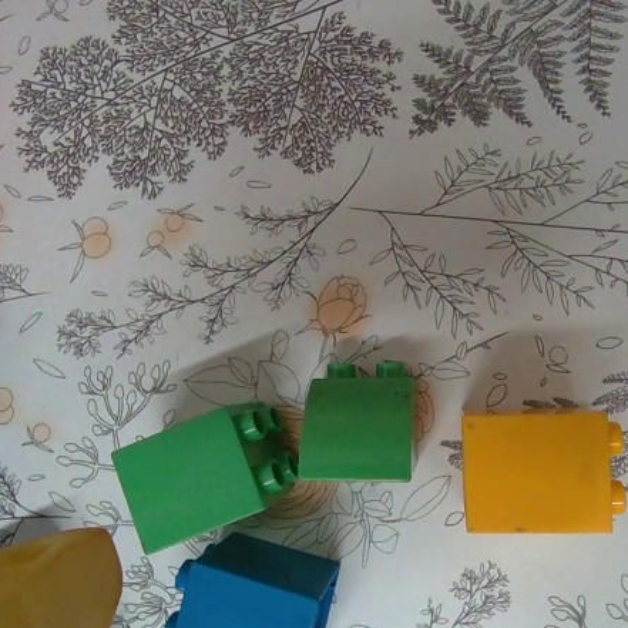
Operator: For the green lego seen at x=211, y=470 to come late in a sideways sweep across the picture, which side should the sweep start on, left or right?
A. left B. right
Robot: B. right
Operator: Which side edge of the image, right or left, would the floral cloth seen at x=553, y=202 reach first if pushed sideways along the shortest route out?
A. left B. right
Robot: B. right
Operator: Is the floral cloth seen at x=553, y=202 closer to the image's left edge than to its right edge?
A. yes B. no
Robot: B. no
